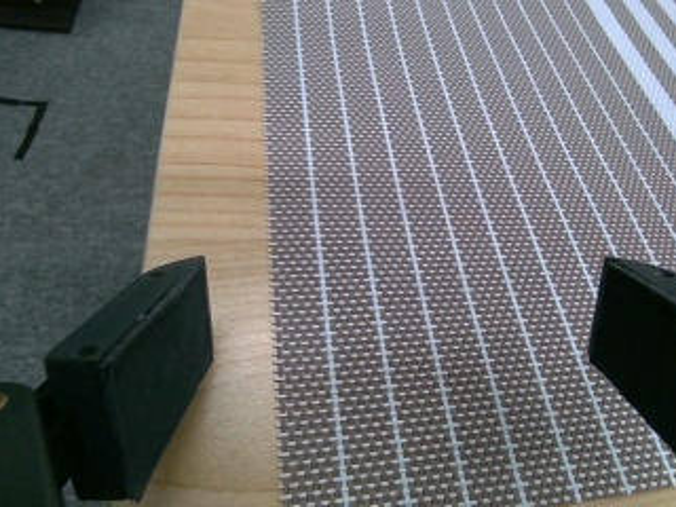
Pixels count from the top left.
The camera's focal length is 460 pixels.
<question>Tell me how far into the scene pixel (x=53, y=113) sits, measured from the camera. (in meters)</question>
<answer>It's 0.997 meters away.</answer>
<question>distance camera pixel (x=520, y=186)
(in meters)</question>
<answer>Roughly 0.142 meters.</answer>
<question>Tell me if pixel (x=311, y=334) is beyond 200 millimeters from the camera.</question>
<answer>No.</answer>
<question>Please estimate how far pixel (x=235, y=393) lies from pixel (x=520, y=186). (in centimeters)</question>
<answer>Roughly 10.4 centimeters.</answer>
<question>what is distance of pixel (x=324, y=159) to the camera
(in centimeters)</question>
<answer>Close to 13.7 centimeters.</answer>
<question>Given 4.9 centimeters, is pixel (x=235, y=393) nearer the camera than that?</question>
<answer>No.</answer>
